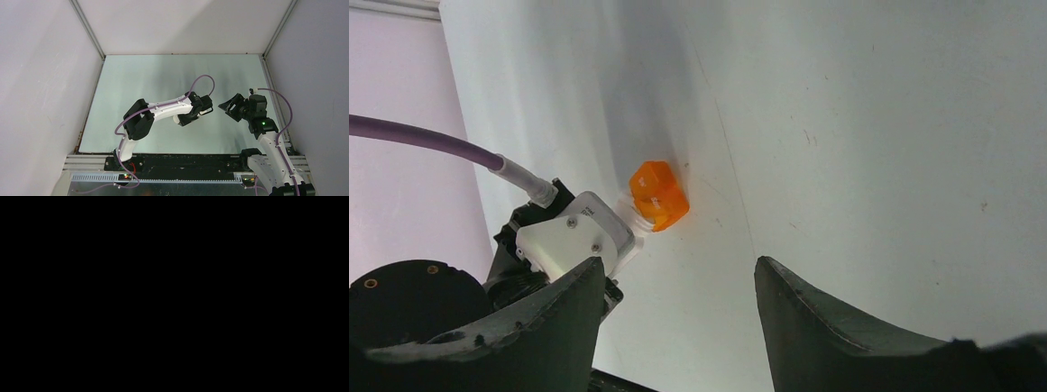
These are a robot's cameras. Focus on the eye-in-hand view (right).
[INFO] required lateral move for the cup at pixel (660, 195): left
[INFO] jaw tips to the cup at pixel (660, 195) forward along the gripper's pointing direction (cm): 14.7
